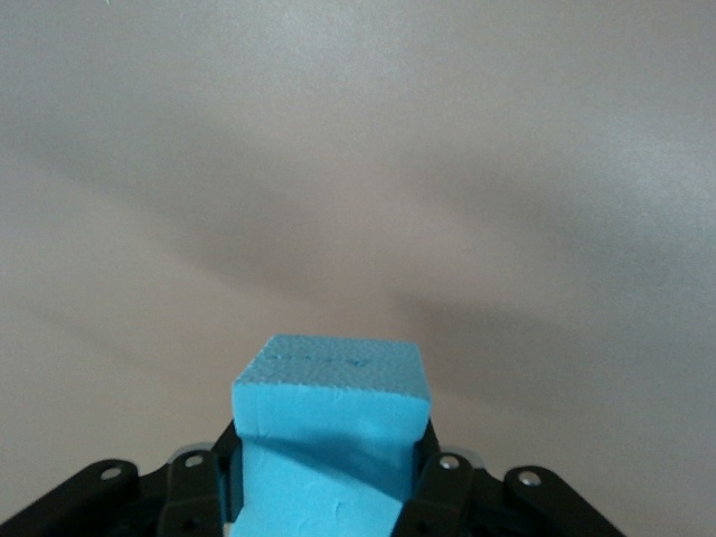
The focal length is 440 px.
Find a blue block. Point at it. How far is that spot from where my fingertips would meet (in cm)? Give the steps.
Where the fingertips would meet: at (334, 437), depth ≈ 16.4 cm
Blue block: at (331, 411), depth ≈ 12.1 cm
Ahead = object depth − fingertip depth = 12.1 − 16.4 = -4.3 cm
Right of the fingertips ≈ 0.2 cm
Down from the fingertips ≈ -2.4 cm
Straight-line distance = √(ahead² + right² + down²) = √((-4.3)² + 0.2² + (-2.4)²) = 4.9 cm
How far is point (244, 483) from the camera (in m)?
0.126
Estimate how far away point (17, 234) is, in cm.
33.5
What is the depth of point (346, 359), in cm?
14.4
